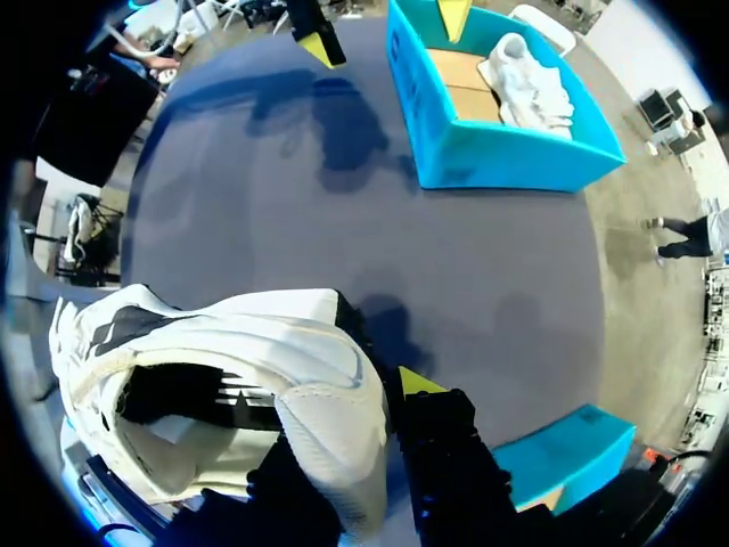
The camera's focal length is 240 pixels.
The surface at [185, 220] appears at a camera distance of 29.7 cm.
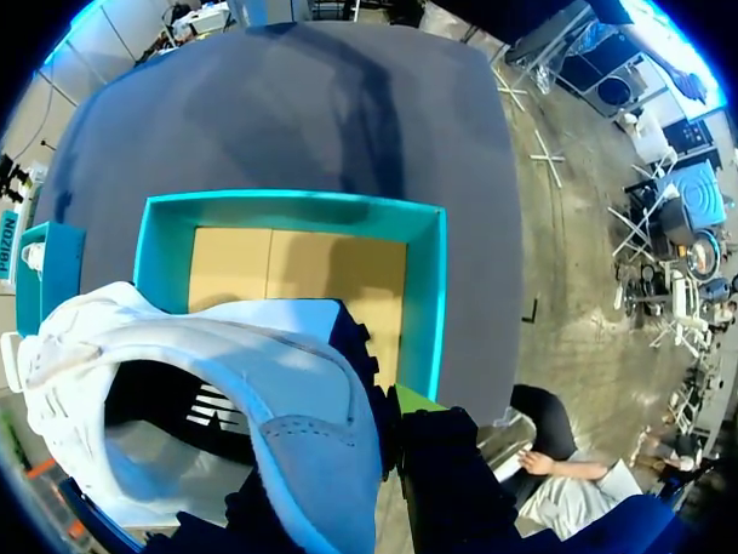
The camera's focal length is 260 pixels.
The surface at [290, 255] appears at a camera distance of 37.9 cm.
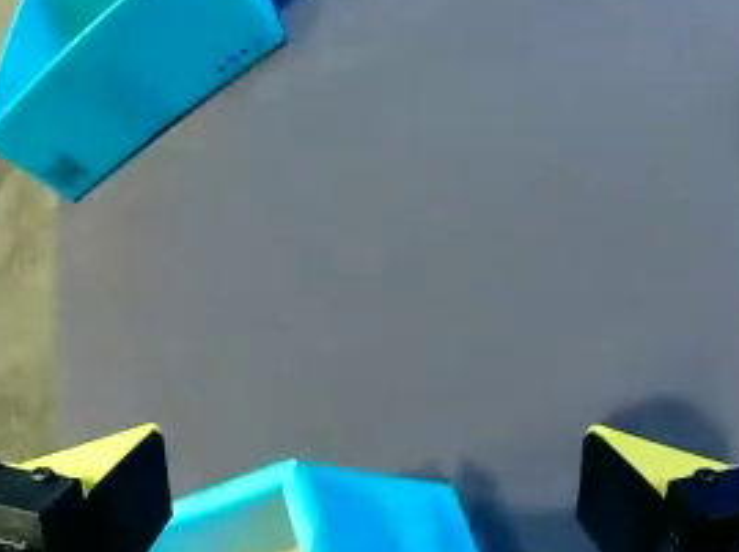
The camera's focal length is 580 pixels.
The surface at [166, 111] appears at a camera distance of 52.9 cm.
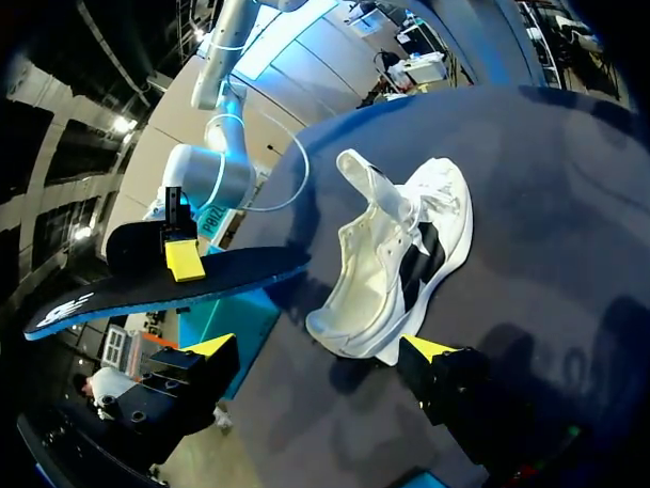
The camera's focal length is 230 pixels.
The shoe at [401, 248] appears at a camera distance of 20.9 cm.
